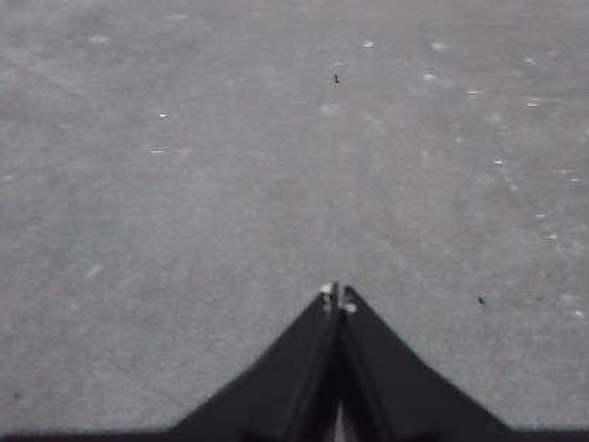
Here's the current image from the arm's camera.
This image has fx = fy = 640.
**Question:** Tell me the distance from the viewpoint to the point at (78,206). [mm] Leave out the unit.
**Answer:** 360

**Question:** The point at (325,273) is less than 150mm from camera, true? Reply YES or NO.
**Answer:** NO

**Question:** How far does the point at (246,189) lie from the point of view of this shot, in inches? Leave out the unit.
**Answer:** 14.7

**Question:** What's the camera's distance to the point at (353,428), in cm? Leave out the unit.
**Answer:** 10.6

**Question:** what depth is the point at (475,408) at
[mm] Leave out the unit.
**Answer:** 84

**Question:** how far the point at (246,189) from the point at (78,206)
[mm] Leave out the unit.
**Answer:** 91

